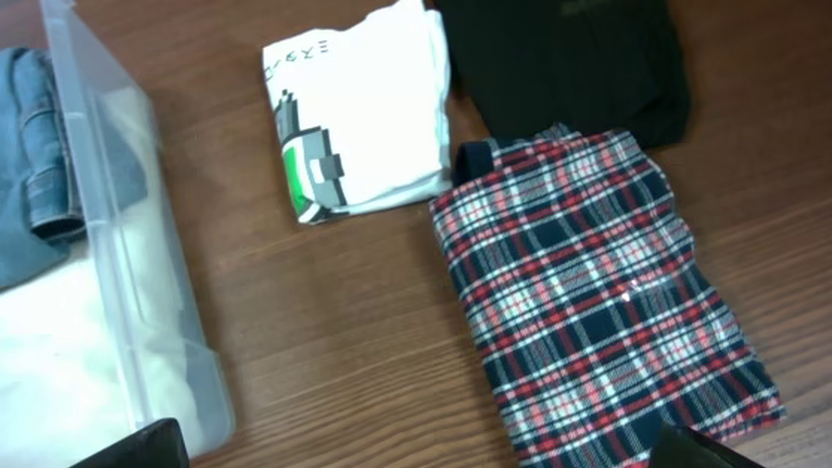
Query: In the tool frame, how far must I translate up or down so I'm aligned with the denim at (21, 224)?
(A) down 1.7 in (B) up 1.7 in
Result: (A)
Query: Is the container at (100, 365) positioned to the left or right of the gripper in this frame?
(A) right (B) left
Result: (B)
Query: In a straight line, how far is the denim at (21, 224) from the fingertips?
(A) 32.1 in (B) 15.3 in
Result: (B)
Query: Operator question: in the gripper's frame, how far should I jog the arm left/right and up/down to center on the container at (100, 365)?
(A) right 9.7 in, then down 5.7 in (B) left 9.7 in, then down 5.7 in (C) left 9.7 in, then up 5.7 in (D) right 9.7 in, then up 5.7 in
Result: (B)
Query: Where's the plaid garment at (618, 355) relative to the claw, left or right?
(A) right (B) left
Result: (A)
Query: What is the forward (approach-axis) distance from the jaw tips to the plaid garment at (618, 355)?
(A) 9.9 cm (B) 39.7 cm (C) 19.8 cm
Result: (C)
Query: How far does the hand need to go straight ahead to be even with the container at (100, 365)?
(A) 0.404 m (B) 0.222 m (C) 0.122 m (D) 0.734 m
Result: (B)
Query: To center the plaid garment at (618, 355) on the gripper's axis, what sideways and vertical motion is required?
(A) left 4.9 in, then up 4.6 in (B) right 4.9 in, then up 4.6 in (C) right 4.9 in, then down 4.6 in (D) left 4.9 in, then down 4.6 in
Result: (C)
